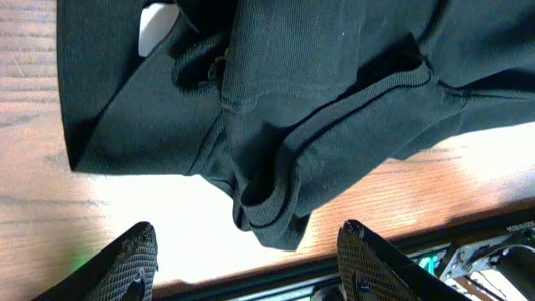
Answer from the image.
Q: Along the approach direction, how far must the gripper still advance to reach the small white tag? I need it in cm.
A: 11
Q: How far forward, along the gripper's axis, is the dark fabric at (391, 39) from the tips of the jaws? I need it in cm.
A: 15
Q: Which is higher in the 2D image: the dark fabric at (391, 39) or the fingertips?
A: the dark fabric at (391, 39)
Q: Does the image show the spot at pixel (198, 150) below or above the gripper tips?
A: above
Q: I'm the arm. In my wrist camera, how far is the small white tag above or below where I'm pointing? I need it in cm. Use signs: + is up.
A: 5
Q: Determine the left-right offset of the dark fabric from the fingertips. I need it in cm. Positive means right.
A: 10
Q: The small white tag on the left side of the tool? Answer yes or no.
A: yes
